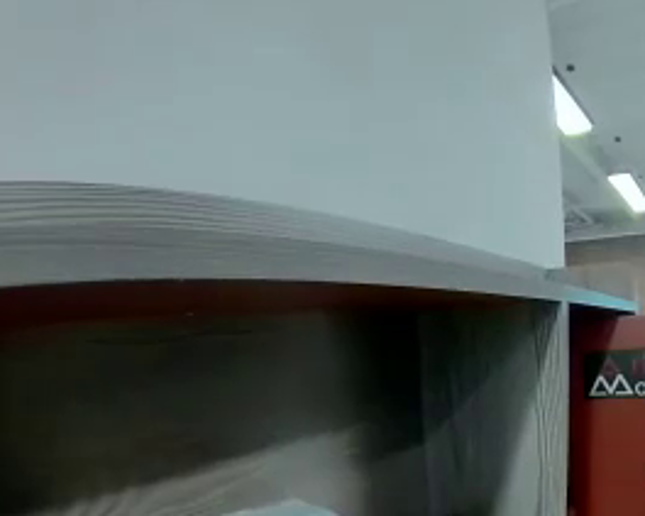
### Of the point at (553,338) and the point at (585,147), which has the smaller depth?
the point at (553,338)

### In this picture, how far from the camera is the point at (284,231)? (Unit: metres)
0.241 m

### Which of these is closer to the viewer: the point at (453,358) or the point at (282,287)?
the point at (282,287)

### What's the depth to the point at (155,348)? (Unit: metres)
0.206 m

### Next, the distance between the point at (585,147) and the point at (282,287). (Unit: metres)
3.718 m

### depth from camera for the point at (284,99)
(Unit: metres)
0.273 m

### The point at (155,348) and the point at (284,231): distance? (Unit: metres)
0.097 m

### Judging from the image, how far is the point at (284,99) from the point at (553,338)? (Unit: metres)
0.243 m

